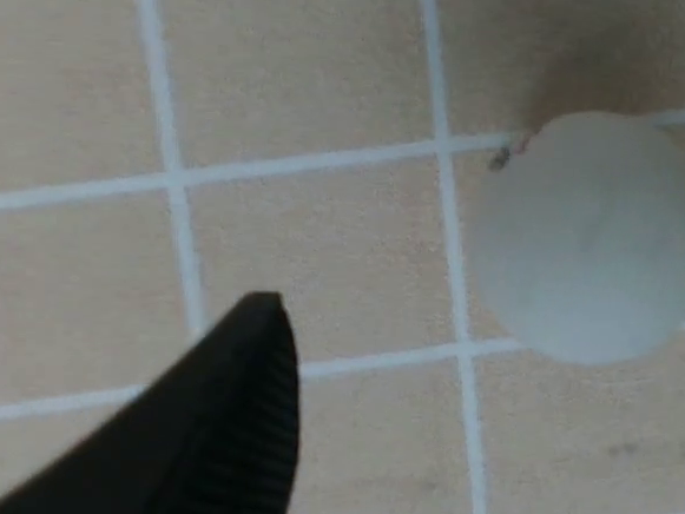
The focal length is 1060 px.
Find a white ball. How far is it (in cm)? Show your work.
Location: (597, 231)
Edge pixels: (521, 147), (672, 335)
Apparent span = √((672 − 521)² + (335 − 147)²) = 241 px
Physical span ≈ 3.6 cm
Distance from the camera = focal length × physical span ÷ apparent span = 1060 × 3.6 ÷ 241 = 15.8 cm
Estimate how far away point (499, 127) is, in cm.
18.8
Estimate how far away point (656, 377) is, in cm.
19.7
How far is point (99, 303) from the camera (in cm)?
19.2
